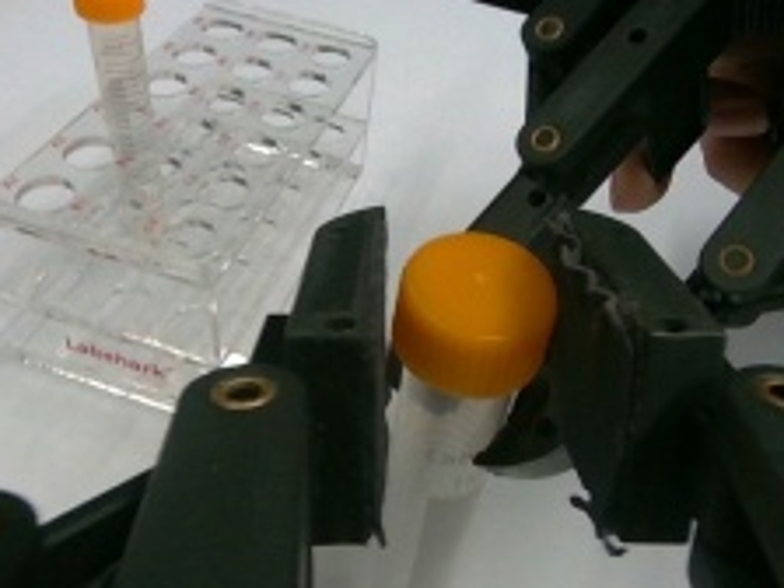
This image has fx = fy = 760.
Can you estimate how wide the orange cap actually is?
Approx. 1.8cm.
